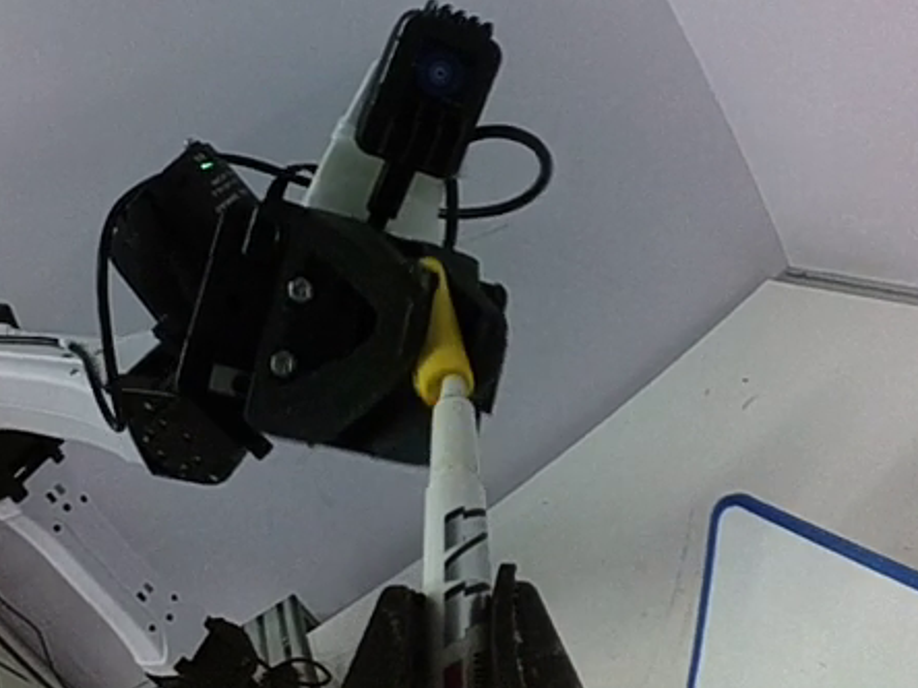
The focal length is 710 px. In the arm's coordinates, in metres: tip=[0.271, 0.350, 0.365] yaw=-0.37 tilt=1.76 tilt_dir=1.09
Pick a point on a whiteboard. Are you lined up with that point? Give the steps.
Whiteboard: at (830, 647)
Going straight down, the gripper lands at: (471, 611)
Gap right in the picture ≈ 0.063 m
Gap up in the picture ≈ 0.111 m (as if seen from straight overhead; perspective puts the point's pixel below the landing spot)
Picture right, in the arm's axes = (cos(yaw), sin(yaw)) = (cos(-0.37), sin(-0.37)) = (0.932, -0.362)
Picture up, in the arm's axes = (-sin(yaw), cos(yaw)) = (0.362, 0.932)
Move = gap right * picture right + gap up * picture up = 0.063 * (0.932, -0.362) + 0.111 * (0.362, 0.932) = (0.099, 0.081) m
New position = tip + move = (0.271, 0.350) + (0.099, 0.081) = (0.370, 0.431) m
Distance to move = sqrt(0.099^2 + 0.081^2) = 0.128 m
Lined up (within 0.02 m)? 0.128 >= 0.02, so no
